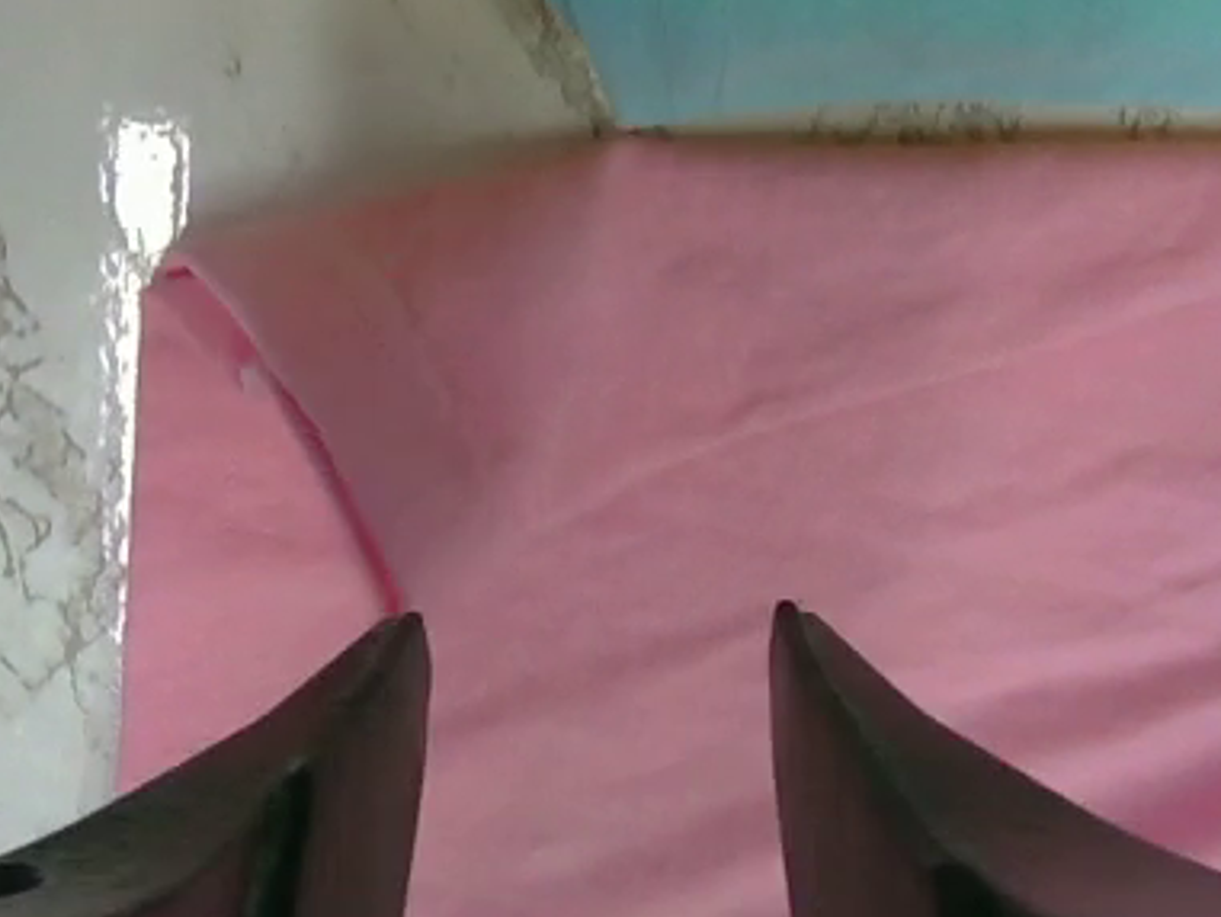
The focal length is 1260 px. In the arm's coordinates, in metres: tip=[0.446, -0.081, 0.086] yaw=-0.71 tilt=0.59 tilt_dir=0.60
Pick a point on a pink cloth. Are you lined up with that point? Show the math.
Pink cloth: pixel (1190, 460)
Going straight down, the gripper lands at: (526, 473)
Error right in the image: about 0.127 m
Error up in the image: about -0.005 m
Image right, in the arm's axes = (cos(yaw), sin(yaw)) = (cos(-0.71), sin(-0.71)) = (0.758, -0.652)
Image up, in the arm's axes = (-sin(yaw), cos(yaw)) = (0.652, 0.758)
Move = error right * image right + error up * image up = 0.127 * (0.758, -0.652) + (-0.005) * (0.652, 0.758) = (0.093, -0.087) m
New position = tip + move = (0.446, -0.081) + (0.093, -0.087) = (0.539, -0.168) m
Distance to move = sqrt(0.093^2 + (-0.087)^2) = 0.127 m
Lined up (within 0.02 m)? 0.127 >= 0.02, so no
